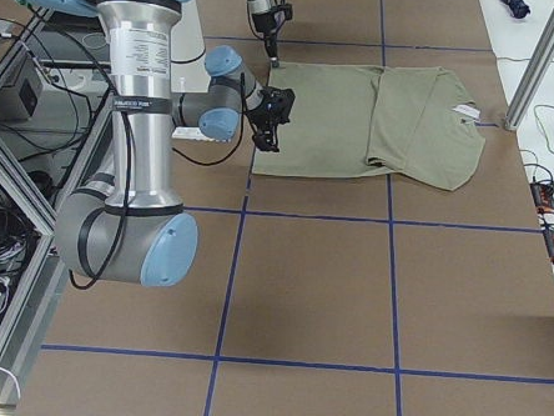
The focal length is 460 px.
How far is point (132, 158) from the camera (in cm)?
66.5
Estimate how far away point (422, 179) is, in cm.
131.4
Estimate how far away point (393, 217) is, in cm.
124.6
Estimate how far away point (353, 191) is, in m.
1.30
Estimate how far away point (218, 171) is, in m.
1.34
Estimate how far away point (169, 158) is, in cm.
69.9
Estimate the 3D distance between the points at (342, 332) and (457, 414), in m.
0.29
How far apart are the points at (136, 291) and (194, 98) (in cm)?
48.2
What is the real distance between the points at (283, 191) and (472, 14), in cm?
117.2
